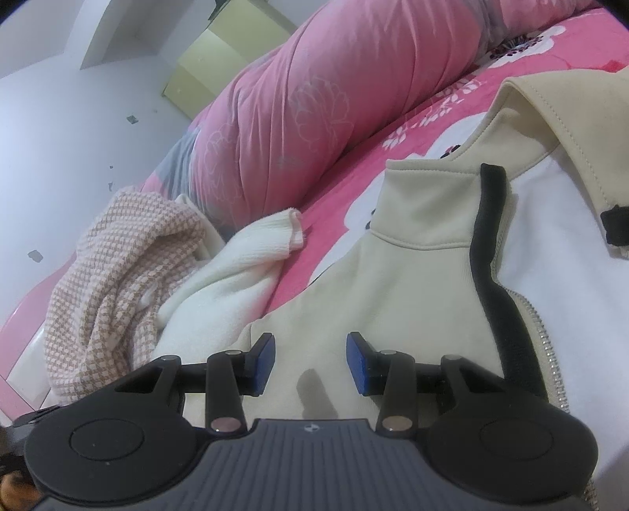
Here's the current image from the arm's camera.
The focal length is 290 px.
The rolled pink quilt at (314, 98) lies at roughly 35.5 centimetres from the camera.
The cream-white garment at (236, 275) lies at roughly 33.5 centimetres from the camera.
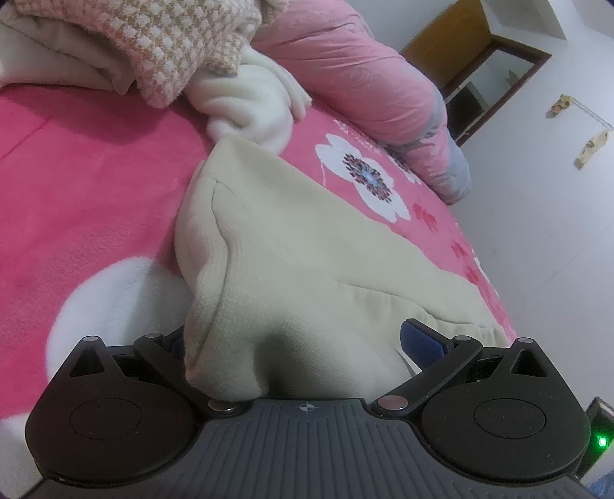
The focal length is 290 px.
The pink-and-beige checked knit at (173, 46) lies at roughly 14.3 centimetres from the camera.
The cream fleece garment at (307, 246) lies at roughly 20.1 centimetres from the camera.
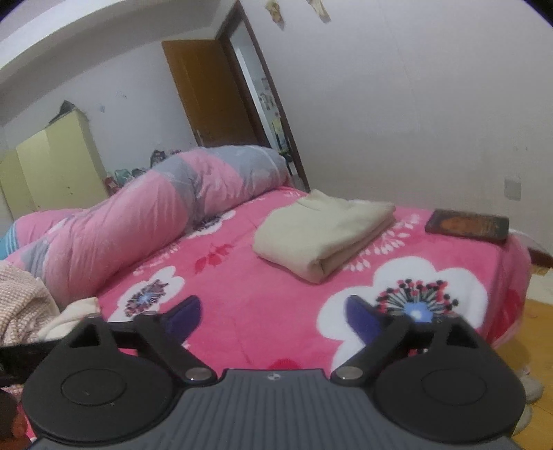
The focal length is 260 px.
The open wooden door at (214, 93) lies at roughly 217.7 centimetres from the camera.
The pink flowered bedspread at (242, 287) lies at roughly 48.1 centimetres from the camera.
